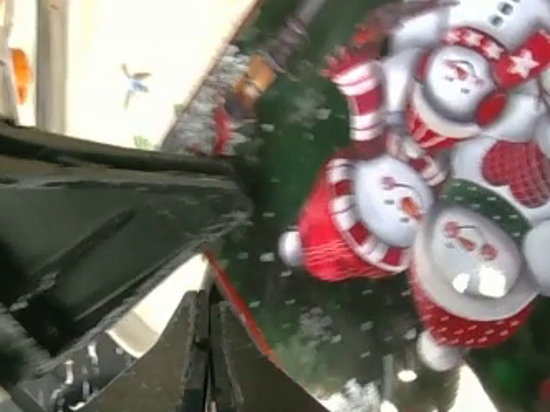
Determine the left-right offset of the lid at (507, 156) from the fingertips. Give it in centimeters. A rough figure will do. 7 cm to the right
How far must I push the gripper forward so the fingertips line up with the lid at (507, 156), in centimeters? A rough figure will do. ~3 cm
